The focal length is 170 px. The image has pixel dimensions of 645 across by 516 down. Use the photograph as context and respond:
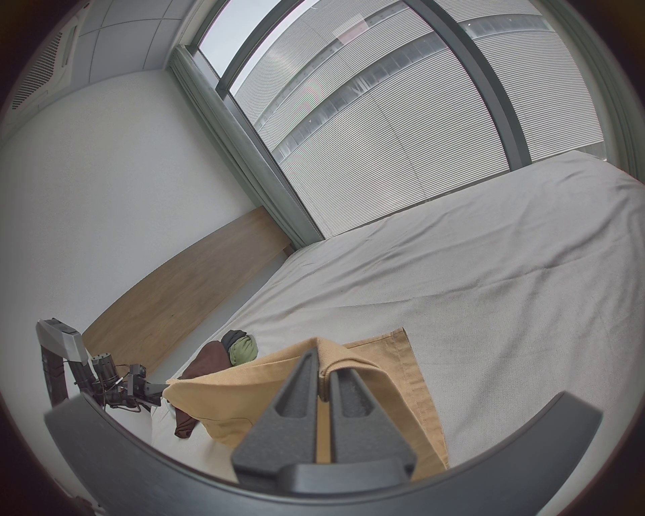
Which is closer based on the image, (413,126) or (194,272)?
(413,126)

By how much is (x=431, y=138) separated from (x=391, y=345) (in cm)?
102.0

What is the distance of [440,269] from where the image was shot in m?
0.37

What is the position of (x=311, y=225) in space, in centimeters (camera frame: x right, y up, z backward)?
(-7.8, 24.8, -131.6)

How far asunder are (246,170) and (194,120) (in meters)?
0.79

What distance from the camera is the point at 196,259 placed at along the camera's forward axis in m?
0.91

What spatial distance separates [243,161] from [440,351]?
1.48 metres

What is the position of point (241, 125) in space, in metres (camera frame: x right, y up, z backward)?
(-0.622, 1.020, -1.063)

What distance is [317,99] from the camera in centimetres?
84.5

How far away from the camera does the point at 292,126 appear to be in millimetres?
1015

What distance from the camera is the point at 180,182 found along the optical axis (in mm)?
949

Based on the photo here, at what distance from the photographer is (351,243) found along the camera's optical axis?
87.9 centimetres

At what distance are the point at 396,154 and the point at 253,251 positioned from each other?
3.651ft

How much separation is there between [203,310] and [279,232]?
81.2cm

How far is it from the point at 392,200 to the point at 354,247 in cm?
46.1

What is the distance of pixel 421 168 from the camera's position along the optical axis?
830 mm

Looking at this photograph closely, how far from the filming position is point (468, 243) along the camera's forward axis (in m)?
0.37

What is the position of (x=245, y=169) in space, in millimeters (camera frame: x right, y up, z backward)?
(-579, 670, -1167)

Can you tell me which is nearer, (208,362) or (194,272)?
(208,362)

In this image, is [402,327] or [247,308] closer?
[402,327]

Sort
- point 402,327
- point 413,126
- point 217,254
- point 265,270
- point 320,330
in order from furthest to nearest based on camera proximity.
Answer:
point 265,270 > point 217,254 > point 413,126 > point 320,330 > point 402,327

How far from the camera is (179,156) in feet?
3.14

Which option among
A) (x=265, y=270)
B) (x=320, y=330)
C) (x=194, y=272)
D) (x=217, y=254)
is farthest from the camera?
(x=265, y=270)
